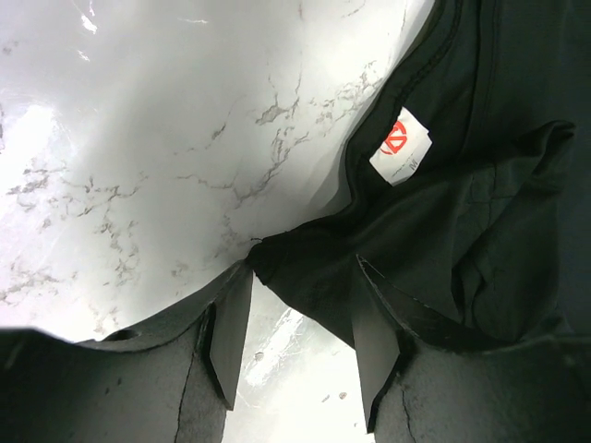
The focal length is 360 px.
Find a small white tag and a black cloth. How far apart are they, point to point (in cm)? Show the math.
Small white tag: at (401, 152), depth ~ 16.3 cm
Black cloth: at (464, 235), depth ~ 18.6 cm
Gap in the image plane ~ 5.5 cm
Depth gap = 18.6 - 16.3 = 2.3 cm
Distance = sqrt(gap in the image plane**2 + depth gap**2) = sqrt(5.5**2 + 2.3**2) = 6.0 cm
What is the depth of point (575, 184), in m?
0.23
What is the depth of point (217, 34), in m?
0.12
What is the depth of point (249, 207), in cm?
14.6
